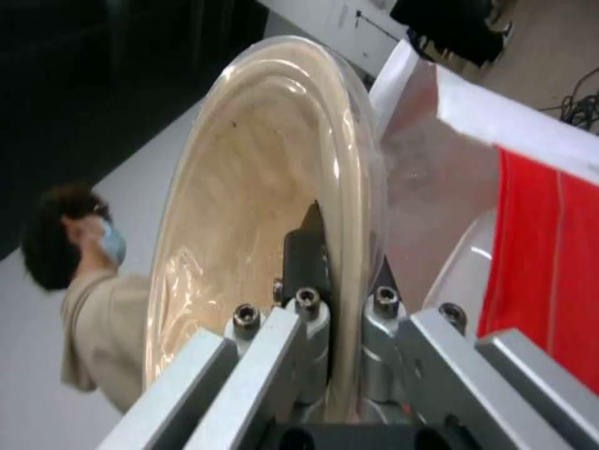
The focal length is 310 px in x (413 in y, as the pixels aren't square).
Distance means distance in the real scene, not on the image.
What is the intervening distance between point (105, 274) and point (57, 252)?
0.508 feet

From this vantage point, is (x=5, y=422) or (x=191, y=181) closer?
(x=191, y=181)

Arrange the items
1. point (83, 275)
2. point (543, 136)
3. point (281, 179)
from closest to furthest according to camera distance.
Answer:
point (281, 179)
point (543, 136)
point (83, 275)

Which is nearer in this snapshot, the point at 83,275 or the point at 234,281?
the point at 234,281

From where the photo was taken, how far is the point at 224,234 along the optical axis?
21.1 cm

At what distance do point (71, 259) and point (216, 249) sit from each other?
887 millimetres

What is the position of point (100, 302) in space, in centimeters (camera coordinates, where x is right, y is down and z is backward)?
(-47.6, 13.4, -71.7)

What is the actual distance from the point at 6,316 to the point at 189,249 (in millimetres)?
3034

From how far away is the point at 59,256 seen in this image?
2.798ft

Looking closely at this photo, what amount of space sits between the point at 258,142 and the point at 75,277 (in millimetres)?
911

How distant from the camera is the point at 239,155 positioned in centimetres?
19.1

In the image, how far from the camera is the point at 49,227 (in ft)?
2.780

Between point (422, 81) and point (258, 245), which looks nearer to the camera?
point (258, 245)

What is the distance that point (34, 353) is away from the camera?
225.1cm

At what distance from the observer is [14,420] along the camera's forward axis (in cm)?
202.6

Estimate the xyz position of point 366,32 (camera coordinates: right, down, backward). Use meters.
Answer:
(1.154, -2.521, -5.224)

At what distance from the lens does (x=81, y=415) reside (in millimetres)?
2167

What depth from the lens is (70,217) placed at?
0.878 meters

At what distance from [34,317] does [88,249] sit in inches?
84.99

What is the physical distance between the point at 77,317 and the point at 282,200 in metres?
0.808

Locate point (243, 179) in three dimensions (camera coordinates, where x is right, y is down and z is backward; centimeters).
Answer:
(-3.7, -2.3, -19.7)

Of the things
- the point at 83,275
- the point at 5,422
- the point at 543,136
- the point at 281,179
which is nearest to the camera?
the point at 281,179

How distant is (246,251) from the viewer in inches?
8.18
